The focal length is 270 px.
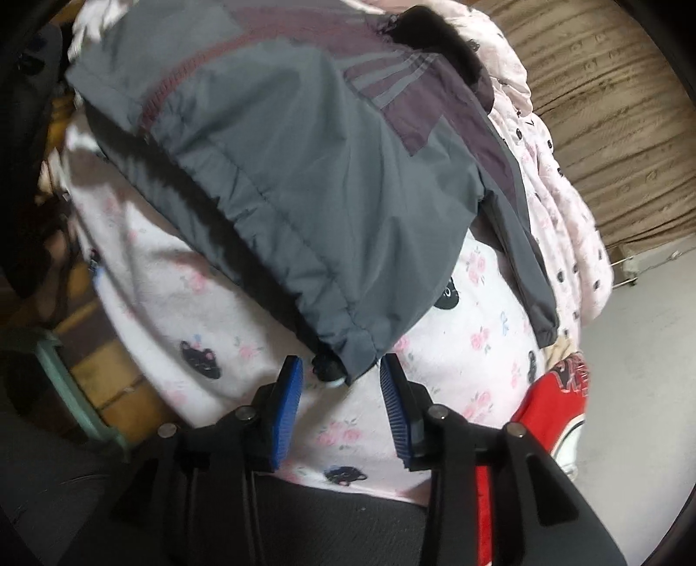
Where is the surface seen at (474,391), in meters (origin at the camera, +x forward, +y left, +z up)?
(0.157, -0.091, -0.067)

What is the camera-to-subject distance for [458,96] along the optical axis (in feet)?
0.76

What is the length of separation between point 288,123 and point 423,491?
25.7cm

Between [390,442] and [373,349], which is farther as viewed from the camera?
[390,442]

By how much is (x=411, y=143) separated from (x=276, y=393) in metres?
0.17

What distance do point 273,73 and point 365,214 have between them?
3.34 inches

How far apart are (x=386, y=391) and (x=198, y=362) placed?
0.377 feet

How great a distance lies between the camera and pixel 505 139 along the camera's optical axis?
0.37m

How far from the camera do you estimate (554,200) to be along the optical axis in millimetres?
436

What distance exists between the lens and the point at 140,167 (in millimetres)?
109

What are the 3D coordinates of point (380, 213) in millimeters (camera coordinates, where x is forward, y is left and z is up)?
(123, -19, 38)

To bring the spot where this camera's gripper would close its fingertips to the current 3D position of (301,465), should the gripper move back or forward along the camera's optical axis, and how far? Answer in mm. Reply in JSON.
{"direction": "forward", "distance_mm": 33}

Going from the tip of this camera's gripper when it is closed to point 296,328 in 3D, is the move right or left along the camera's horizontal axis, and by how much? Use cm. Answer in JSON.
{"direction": "left", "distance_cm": 2.4}

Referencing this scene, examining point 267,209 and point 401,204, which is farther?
point 401,204

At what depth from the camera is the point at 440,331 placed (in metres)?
0.15

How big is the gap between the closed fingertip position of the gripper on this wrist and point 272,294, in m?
0.05

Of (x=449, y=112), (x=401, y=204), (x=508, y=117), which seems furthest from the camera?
(x=508, y=117)

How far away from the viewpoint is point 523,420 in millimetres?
164

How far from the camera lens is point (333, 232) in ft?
0.38

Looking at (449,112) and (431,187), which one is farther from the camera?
(449,112)

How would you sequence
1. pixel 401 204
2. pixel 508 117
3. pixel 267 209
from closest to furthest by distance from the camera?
1. pixel 267 209
2. pixel 401 204
3. pixel 508 117

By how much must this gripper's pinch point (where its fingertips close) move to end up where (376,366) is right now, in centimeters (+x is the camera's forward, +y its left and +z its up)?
(2.0, -2.0, -0.6)

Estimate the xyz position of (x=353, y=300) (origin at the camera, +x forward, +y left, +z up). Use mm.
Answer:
(118, -6, -4)

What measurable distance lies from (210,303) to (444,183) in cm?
16.6

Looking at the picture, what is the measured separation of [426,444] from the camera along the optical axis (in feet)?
0.22

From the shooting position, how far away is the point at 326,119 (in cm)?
10.9

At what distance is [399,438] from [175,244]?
0.461 ft
